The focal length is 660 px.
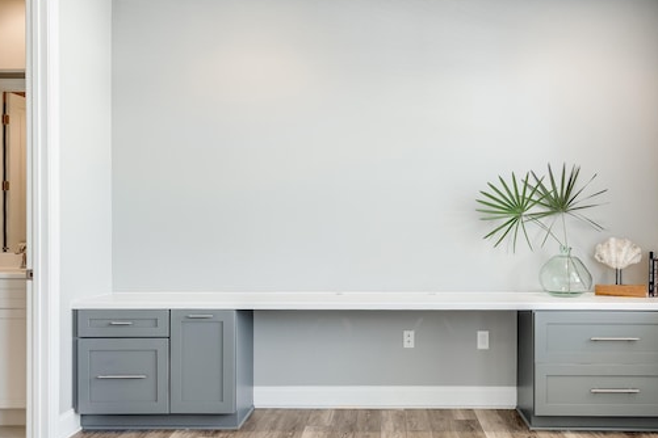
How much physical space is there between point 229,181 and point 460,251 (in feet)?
5.05

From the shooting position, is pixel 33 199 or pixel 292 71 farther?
pixel 292 71

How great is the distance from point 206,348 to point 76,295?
0.80 metres

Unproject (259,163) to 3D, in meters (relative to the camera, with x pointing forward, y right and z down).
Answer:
(4.22, -0.44, -0.36)

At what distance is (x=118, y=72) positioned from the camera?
4.28 metres

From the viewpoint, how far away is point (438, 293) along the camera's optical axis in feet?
13.5

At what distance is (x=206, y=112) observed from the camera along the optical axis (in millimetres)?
4251

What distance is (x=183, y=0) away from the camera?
427cm

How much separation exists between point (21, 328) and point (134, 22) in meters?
2.03

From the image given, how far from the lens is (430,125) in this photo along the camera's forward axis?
4.18 m

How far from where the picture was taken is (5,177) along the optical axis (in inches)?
166

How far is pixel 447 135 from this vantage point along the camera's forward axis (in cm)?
417

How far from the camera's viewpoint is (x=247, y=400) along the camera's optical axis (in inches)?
157

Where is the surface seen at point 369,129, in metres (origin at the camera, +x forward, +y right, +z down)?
(4.19, 0.26, -0.57)

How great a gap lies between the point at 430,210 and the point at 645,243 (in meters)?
1.36

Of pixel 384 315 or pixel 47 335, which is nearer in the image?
pixel 47 335

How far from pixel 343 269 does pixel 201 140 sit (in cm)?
123

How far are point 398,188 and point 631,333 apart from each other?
5.23 ft

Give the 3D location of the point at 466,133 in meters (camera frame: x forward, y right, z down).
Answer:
(4.17, 0.87, -0.54)

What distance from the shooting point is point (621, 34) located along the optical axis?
4.14 m
